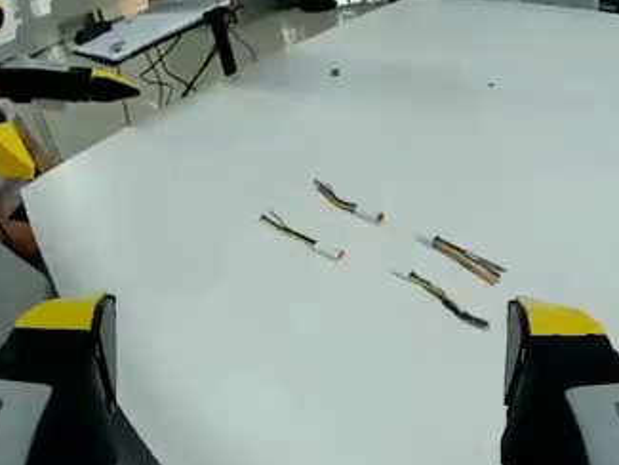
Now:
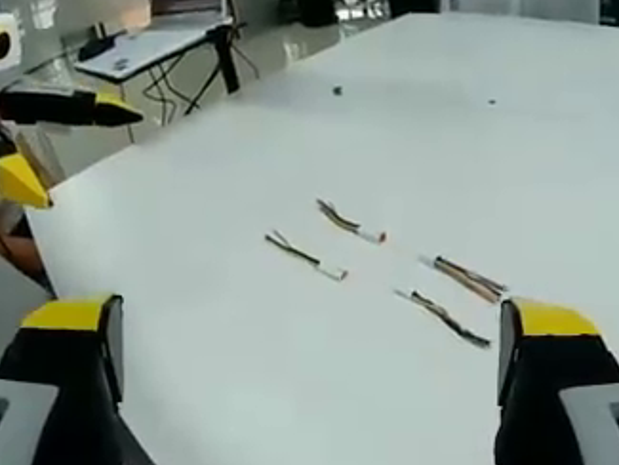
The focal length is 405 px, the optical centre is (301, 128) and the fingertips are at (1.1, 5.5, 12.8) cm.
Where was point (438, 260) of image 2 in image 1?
[436, 240]
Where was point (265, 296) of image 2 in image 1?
[261, 277]
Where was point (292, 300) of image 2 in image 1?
[288, 282]
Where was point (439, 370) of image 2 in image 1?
[437, 355]
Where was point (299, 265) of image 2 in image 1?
[295, 245]
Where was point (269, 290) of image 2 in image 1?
[265, 271]
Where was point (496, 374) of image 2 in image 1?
[502, 372]
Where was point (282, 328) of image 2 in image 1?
[278, 310]
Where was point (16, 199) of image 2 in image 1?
[8, 175]
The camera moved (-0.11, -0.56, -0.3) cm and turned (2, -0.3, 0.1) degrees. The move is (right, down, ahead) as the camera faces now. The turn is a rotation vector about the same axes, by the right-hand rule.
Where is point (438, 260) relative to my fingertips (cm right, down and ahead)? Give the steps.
Same point in image 1: (436, 240)
Lens distortion: too large to triangulate
Estimated depth ≈ 30.7 cm
Right of the camera ≈ 11.2 cm
Down from the camera ≈ 10.9 cm
Offset = (right, down, depth) - fingertips = (11.2, 10.9, 30.7) - (1.1, 5.5, 12.8) = (10.1, 5.4, 17.9) cm
Between the fingers? no
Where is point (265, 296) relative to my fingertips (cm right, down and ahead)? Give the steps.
Same point in image 1: (261, 277)
Lens distortion: small
Without the rotation = (261, 277) rotated by (-2, 0.3, -0.1) degrees = (263, 293)
Disparity in y = 293 - 296 = -3 px, too small to triangulate
Estimated depth ≈ 31.6 cm
Right of the camera ≈ -3.0 cm
Down from the camera ≈ 14.0 cm
Offset = (right, down, depth) - fingertips = (-3.0, 14.0, 31.6) - (1.1, 5.5, 12.8) = (-4.1, 8.5, 18.8) cm
Between the fingers? no
